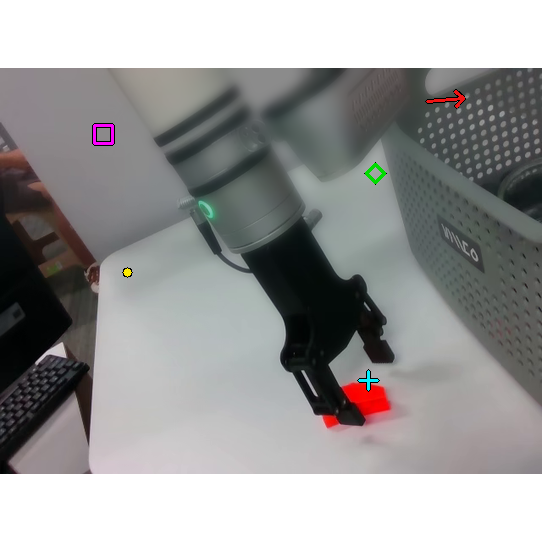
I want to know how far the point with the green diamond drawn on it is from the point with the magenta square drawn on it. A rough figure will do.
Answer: about 37 cm
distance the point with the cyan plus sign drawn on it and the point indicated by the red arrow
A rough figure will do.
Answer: about 27 cm
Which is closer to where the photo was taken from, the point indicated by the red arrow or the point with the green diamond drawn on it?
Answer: the point indicated by the red arrow
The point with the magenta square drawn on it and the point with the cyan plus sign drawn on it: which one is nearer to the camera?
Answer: the point with the cyan plus sign drawn on it
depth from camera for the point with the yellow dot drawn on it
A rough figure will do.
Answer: about 70 cm
